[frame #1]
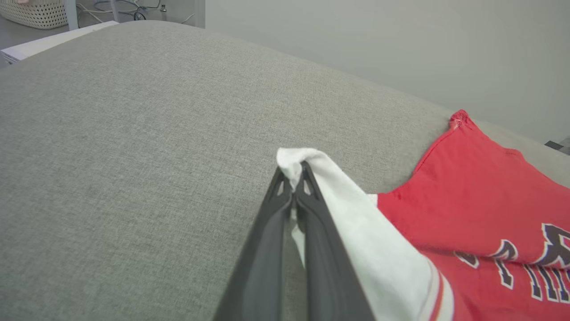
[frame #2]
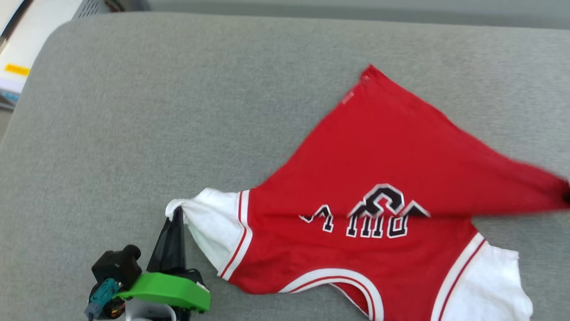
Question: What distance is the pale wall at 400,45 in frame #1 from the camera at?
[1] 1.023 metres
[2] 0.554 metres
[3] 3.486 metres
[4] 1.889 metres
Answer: [2] 0.554 metres

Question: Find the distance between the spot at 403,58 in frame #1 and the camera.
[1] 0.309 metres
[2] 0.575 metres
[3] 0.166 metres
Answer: [2] 0.575 metres

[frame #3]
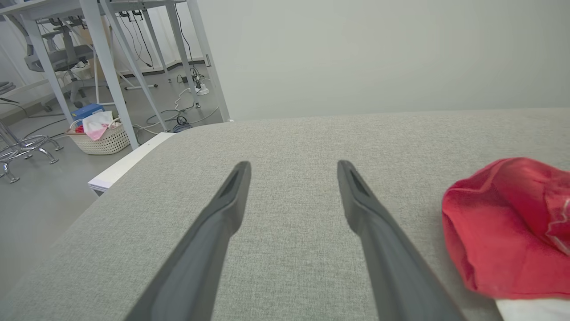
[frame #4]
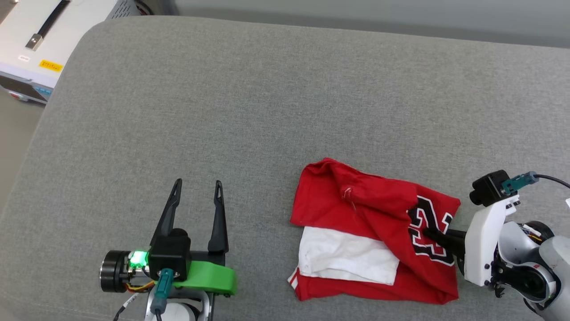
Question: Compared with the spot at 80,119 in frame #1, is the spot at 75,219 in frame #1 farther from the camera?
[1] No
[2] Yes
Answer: [1] No

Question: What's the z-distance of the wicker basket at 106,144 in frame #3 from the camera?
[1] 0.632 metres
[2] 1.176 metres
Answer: [2] 1.176 metres

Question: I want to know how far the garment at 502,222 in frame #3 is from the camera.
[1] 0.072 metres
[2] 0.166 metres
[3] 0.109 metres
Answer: [2] 0.166 metres

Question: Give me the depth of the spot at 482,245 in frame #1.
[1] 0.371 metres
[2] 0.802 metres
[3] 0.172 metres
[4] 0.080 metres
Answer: [3] 0.172 metres

